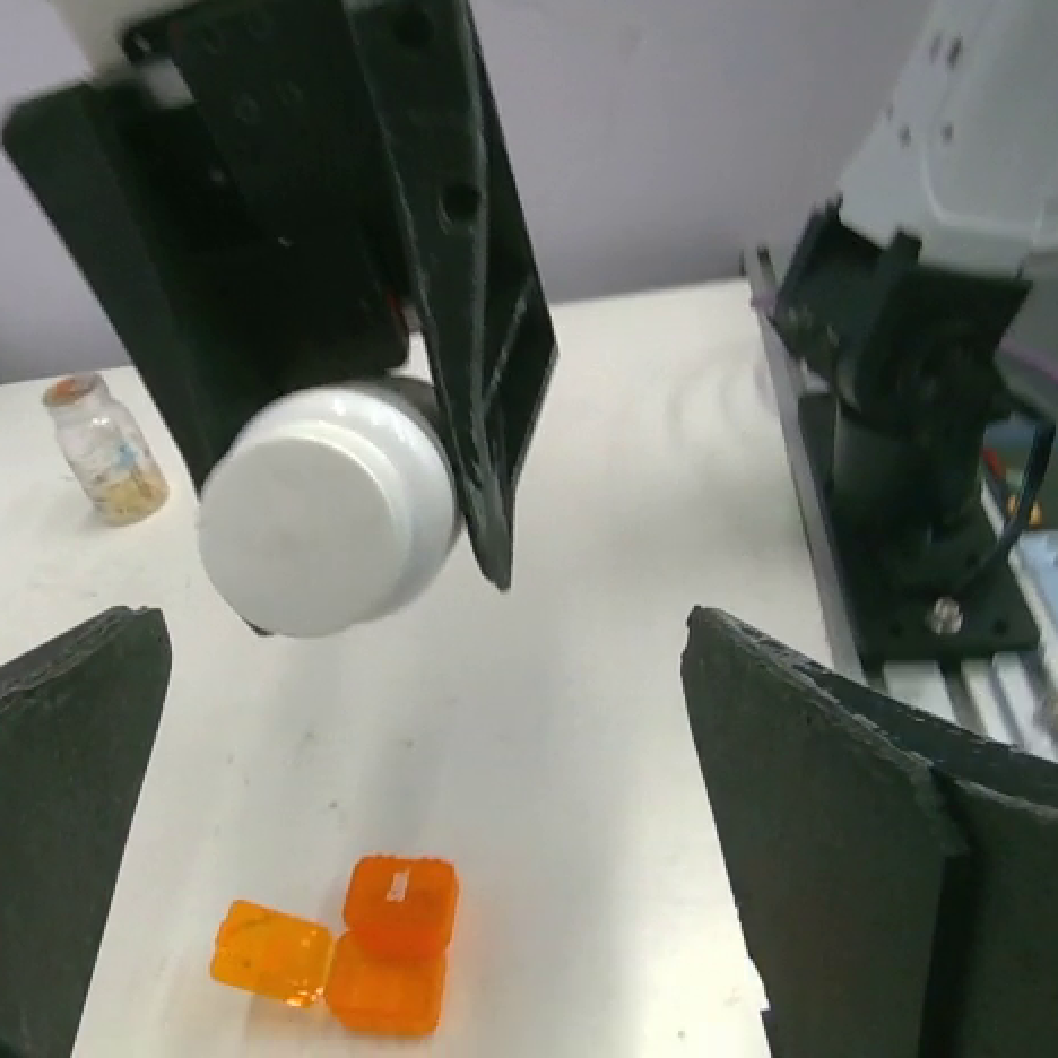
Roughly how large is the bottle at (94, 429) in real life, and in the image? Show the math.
True size ≈ 10.0 cm
Endpoints: (69, 378), (139, 517)
Apparent size = sqrt((139 - 69)^2 + (517 - 378)^2) = 156 px
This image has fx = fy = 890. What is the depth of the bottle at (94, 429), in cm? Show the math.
Depth = focal length * true size / apparent size = 890 * 10.0 / 156 = 57.1 cm
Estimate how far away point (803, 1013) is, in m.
0.100
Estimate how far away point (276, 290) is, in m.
0.219
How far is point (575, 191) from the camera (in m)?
0.668
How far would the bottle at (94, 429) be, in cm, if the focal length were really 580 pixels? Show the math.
Depth = focal length * true size / apparent size = 580 * 10.0 / 156 = 37.2 cm
